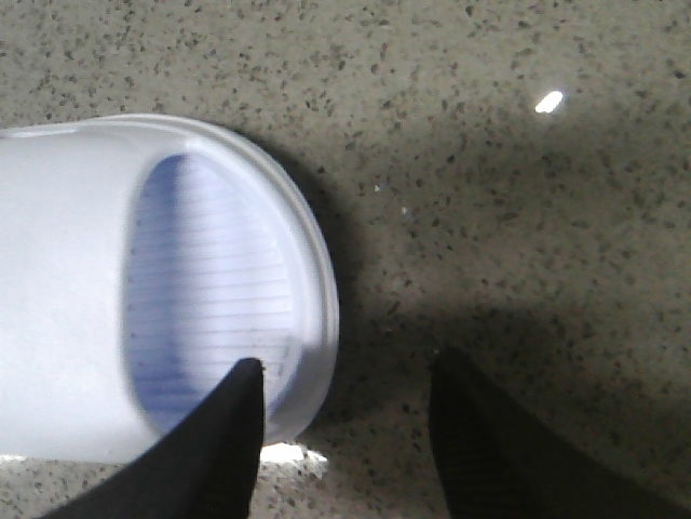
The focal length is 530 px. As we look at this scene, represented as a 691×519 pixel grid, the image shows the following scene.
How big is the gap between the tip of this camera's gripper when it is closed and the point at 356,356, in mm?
39

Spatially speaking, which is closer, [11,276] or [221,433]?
[221,433]

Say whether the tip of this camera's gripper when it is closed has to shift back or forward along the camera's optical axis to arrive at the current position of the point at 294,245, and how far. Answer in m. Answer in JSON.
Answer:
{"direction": "forward", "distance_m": 0.018}

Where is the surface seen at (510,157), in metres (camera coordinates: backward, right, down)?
(-0.155, 0.047, -0.027)

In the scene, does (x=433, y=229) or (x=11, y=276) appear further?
(x=433, y=229)

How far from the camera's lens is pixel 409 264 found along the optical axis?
156 millimetres

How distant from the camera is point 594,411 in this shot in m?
0.142

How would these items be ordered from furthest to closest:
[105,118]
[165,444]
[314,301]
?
[105,118]
[314,301]
[165,444]

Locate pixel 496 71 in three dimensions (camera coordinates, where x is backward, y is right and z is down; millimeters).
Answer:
(-159, 44, -53)

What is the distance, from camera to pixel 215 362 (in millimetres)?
142

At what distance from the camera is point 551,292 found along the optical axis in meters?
0.148

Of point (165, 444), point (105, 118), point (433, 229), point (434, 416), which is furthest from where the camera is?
point (105, 118)

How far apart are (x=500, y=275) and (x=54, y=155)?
4.90 inches

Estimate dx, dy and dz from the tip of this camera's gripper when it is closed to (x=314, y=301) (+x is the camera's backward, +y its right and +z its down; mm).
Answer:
(-15, -9, -19)

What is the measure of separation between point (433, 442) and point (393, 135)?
3.57 inches

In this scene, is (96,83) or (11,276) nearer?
(11,276)

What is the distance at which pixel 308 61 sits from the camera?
0.563ft

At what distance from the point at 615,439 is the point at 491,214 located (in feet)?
0.222

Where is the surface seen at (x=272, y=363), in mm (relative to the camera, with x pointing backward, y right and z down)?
(-138, -20, 30)

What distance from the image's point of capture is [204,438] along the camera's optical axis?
0.081 m

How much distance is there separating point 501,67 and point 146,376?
0.431 feet

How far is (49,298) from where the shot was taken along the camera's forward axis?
0.415 ft

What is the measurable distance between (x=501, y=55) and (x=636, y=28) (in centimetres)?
3.8

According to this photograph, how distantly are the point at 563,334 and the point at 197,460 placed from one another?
0.107 meters

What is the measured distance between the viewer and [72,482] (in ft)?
0.551

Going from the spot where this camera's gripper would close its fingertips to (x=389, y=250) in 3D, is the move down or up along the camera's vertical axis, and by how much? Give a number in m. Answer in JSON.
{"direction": "up", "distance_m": 0.031}

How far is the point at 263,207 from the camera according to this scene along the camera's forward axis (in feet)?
0.463
